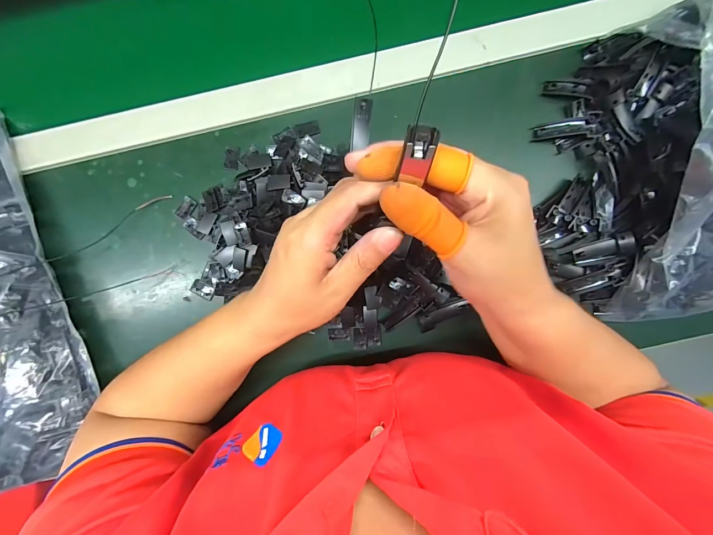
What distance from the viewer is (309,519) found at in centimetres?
15.8

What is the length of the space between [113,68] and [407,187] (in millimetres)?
495

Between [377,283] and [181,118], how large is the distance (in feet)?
0.939

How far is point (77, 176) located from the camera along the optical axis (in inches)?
14.10

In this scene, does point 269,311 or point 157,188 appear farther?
point 157,188

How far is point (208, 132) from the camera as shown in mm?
354

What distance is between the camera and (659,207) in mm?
322

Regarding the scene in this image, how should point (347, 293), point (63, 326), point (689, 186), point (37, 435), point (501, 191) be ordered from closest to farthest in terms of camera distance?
point (501, 191) < point (347, 293) < point (689, 186) < point (37, 435) < point (63, 326)

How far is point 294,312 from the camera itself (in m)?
0.205

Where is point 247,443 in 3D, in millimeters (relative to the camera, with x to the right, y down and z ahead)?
(-75, 120, 214)

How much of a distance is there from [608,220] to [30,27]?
0.697 meters

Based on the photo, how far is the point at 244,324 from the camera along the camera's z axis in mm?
219

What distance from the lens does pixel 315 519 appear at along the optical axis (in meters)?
0.159

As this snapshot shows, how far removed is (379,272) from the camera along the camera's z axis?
1.123ft

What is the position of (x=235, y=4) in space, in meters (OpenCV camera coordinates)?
(-0.158, -0.341, 0.406)

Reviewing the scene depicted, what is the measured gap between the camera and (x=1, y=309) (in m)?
0.304

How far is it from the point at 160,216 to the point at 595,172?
488 millimetres

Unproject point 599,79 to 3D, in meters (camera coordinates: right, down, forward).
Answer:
(0.257, -0.198, 0.330)

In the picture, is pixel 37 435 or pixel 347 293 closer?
pixel 347 293

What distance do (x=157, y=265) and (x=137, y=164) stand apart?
115 mm

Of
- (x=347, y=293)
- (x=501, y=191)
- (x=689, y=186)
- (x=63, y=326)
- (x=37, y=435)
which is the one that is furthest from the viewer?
(x=63, y=326)

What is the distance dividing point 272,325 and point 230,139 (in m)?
0.246

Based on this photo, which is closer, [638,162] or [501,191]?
[501,191]
